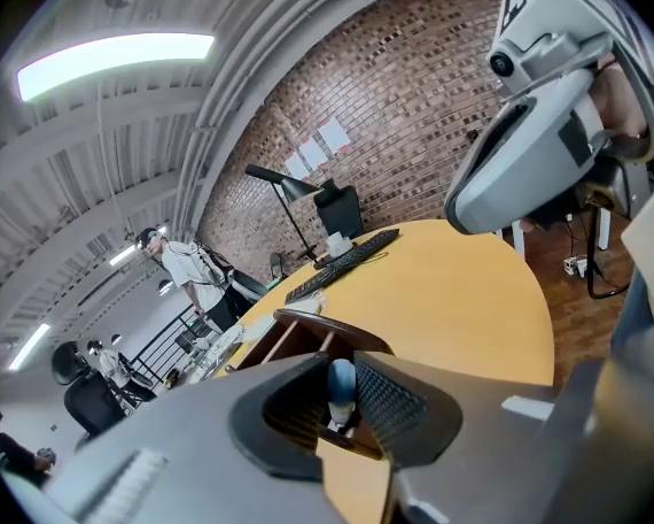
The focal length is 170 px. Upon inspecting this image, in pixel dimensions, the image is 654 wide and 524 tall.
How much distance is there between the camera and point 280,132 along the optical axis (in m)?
1.704

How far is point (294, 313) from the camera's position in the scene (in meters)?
0.205

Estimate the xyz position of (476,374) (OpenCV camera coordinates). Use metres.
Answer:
(0.152, 0.114, 0.121)

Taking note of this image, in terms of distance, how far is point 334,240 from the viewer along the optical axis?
0.732 metres

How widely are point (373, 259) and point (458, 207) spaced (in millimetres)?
455

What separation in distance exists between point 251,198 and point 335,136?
1.563m

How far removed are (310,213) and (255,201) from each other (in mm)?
973

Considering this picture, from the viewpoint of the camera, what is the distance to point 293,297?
56.1cm

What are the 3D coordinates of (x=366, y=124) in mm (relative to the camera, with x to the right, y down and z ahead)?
(335, -1240, 1311)

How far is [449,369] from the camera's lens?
0.145 meters

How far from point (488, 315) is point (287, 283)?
0.785m

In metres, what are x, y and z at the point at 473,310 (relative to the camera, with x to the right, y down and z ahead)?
(0.197, 0.065, 0.184)

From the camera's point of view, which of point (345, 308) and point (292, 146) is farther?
point (292, 146)

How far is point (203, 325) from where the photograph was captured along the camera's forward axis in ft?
12.172

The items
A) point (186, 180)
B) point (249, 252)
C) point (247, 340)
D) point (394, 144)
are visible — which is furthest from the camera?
point (249, 252)

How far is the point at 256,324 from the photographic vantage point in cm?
51.2

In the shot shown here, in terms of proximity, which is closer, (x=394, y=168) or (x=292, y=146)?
(x=394, y=168)

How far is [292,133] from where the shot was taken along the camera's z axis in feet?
5.450

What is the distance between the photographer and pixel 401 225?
2.117 feet

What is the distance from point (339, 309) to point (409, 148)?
1.561 metres

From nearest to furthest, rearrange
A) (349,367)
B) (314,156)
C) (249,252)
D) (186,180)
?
(349,367), (314,156), (186,180), (249,252)

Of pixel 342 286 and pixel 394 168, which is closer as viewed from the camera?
pixel 342 286

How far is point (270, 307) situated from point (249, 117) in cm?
238.6
